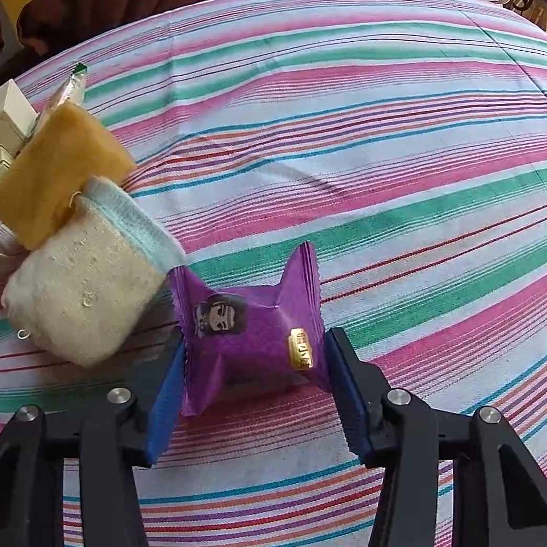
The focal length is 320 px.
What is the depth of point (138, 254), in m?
0.11
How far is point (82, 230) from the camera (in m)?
0.11
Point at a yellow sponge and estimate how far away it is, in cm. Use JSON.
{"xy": [72, 149], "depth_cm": 10.5}
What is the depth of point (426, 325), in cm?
12.4
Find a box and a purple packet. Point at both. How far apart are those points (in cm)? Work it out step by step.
Box: pixel (2, 119), depth ~ 15.8 cm
Purple packet: pixel (243, 333), depth ~ 9.8 cm
Offset in the image plane ~ 20.9 cm
Depth offset = 15.8 - 9.8 = 6.0 cm
Total distance = sqrt(offset in the image plane**2 + depth offset**2) = sqrt(20.9**2 + 6.0**2) = 21.7 cm
